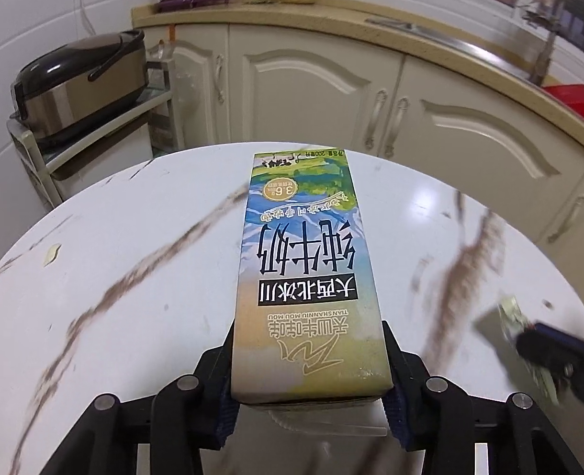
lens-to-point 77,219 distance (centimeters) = 18.5
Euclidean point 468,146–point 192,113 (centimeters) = 67.9
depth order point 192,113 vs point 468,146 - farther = point 192,113
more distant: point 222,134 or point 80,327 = point 222,134
